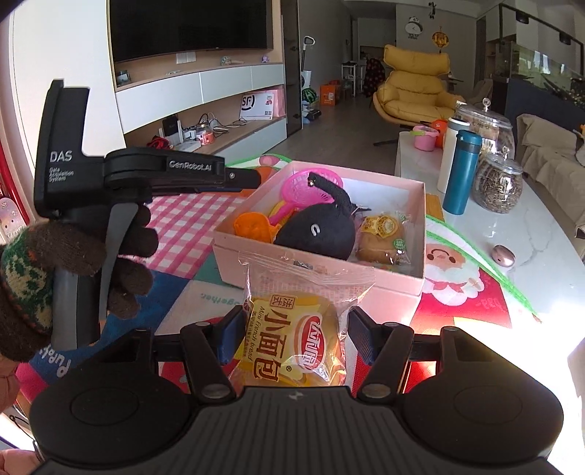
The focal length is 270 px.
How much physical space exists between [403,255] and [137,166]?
252mm

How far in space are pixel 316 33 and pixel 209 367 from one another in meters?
4.441

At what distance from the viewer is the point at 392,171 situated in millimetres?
1793

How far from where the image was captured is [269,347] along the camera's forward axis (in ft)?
0.358

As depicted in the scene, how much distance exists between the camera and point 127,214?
150mm

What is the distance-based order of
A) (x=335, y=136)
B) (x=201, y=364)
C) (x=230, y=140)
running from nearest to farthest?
1. (x=201, y=364)
2. (x=230, y=140)
3. (x=335, y=136)

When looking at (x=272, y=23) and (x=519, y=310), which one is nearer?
(x=519, y=310)

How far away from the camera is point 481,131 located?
26.97 inches

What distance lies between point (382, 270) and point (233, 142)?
5.691 ft

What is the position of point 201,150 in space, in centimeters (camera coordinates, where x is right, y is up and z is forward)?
(-57.7, 58.5, 153.4)

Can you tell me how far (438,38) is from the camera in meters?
3.626

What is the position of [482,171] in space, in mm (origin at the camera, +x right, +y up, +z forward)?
(518, 208, 608)

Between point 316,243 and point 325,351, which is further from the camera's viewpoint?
point 316,243

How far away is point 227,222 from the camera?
0.270 m

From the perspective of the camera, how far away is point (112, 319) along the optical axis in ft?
0.809

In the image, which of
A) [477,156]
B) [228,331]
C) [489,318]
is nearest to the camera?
[228,331]

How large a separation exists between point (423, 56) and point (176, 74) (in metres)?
2.137

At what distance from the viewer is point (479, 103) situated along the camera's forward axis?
2.834 m

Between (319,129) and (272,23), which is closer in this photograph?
(272,23)

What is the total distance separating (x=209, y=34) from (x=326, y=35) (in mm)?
3252

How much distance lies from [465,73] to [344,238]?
5824 millimetres

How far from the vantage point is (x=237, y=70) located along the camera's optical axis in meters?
1.512

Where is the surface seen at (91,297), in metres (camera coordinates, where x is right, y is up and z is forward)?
(-0.126, -0.032, 0.132)
